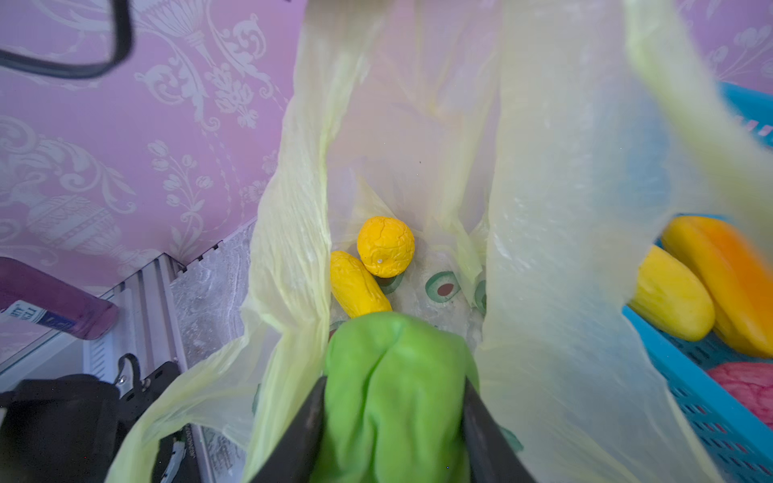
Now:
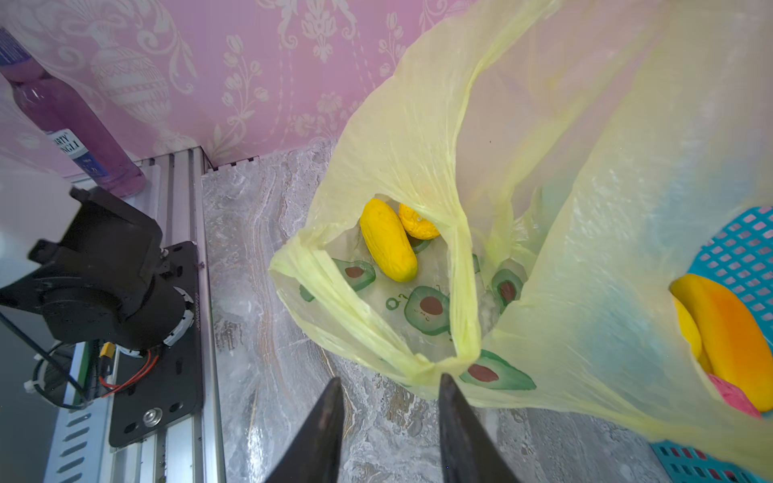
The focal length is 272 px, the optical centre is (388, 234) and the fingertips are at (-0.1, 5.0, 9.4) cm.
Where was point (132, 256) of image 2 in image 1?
[79, 436]
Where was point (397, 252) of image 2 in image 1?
[366, 305]
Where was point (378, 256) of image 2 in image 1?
[350, 314]
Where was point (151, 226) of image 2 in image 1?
[96, 390]
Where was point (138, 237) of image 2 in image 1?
[83, 410]
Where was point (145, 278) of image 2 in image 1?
[102, 451]
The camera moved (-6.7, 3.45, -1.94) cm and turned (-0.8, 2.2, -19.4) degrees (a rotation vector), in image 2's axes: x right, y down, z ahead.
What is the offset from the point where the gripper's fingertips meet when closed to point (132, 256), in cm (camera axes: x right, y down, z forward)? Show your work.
Same point in image 1: (79, 436)
Lens distortion: small
Without the rotation = (79, 436) rotated by (0.8, -2.2, 19.4) degrees = (4, 320)
Parallax in x = 4 - 132 = -128 px
Pixels from centre = 4 - 388 = -384 px
Depth = (focal length * move right - pixels from centre * move ahead) / parallax = (272 * (-6.7) - (-384) * (-1.94)) / (-128) = (-1822.4 - 744.96) / (-128) = -2567.36 / (-128) = 20.1 cm
Right of the camera = (x - centre x) * depth / focal length = (132 - 388) * 20.1 / 272 = -18.9 cm
Down from the camera = (y - centre y) * depth / focal length = (256 - 234) * 20.1 / 272 = 1.6 cm
Offset = (right, down, depth) - fingertips = (-18.9, 1.6, 20.1) - (-0.1, 5.0, 9.4) = (-18.8, -3.4, 10.7) cm
Between the fingers? no
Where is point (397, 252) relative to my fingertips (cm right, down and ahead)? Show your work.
Same point in image 1: (366, 305)
Lens distortion: small
Without the rotation = (366, 305) rotated by (0.8, -2.2, 19.4) degrees = (334, 288)
Parallax in x = 334 - 397 = -63 px
Pixels from centre = 334 - 388 = -54 px
Depth = (focal length * move right - pixels from centre * move ahead) / parallax = (272 * (-6.7) - (-54) * (-1.94)) / (-63) = (-1822.4 - 104.76) / (-63) = -1927.16 / (-63) = 30.6 cm
Right of the camera ≈ 1.1 cm
Down from the camera ≈ 1.8 cm
Offset = (right, down, depth) - fingertips = (1.1, 1.8, 30.6) - (-0.1, 5.0, 9.4) = (1.2, -3.2, 21.2) cm
Between the fingers? no
